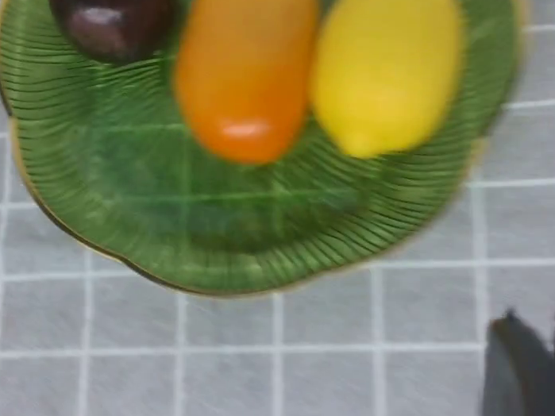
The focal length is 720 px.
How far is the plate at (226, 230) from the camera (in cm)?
34.0
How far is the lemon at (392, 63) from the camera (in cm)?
32.3
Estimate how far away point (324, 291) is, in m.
0.348
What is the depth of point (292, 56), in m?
0.325
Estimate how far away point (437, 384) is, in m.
0.332
